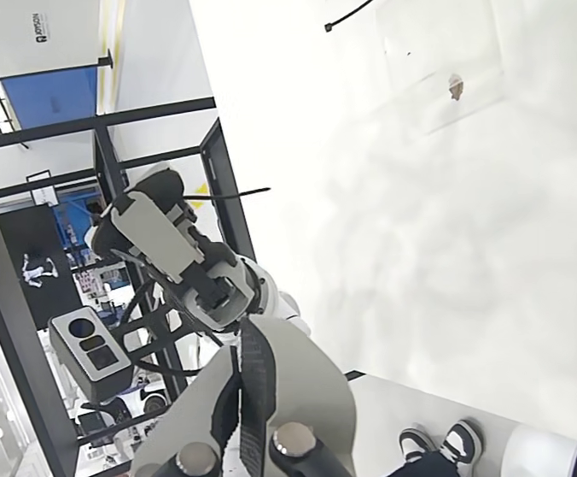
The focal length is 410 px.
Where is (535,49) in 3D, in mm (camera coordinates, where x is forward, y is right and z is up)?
(257, 139, 106)

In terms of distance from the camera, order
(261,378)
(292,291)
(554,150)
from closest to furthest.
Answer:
(261,378) < (554,150) < (292,291)

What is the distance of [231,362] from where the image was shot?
0.110 m

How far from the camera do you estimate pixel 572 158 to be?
248mm

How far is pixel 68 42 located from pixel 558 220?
3.950m

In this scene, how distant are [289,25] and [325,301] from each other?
0.309 metres

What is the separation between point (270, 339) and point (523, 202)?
0.782 feet

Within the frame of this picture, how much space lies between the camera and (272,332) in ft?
0.352

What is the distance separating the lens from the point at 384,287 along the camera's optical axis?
41.9 cm

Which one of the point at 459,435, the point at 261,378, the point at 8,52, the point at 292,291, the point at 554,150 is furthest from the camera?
the point at 8,52

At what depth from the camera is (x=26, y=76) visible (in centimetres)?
346.3

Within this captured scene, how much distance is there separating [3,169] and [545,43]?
449.7 centimetres

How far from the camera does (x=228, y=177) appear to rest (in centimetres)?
121.5

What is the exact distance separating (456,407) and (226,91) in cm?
94.3

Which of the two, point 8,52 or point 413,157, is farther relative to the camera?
point 8,52

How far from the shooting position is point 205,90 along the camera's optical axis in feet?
7.059

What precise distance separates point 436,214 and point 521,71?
4.45 inches

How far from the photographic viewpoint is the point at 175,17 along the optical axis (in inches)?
89.18

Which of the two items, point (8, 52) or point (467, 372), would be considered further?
point (8, 52)

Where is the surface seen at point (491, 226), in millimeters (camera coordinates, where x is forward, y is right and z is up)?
(303, 141, 6)

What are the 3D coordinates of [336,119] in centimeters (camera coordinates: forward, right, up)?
(43.0, 4.5, 11.2)

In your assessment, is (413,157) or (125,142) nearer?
(413,157)

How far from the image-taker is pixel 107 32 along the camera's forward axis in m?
3.420
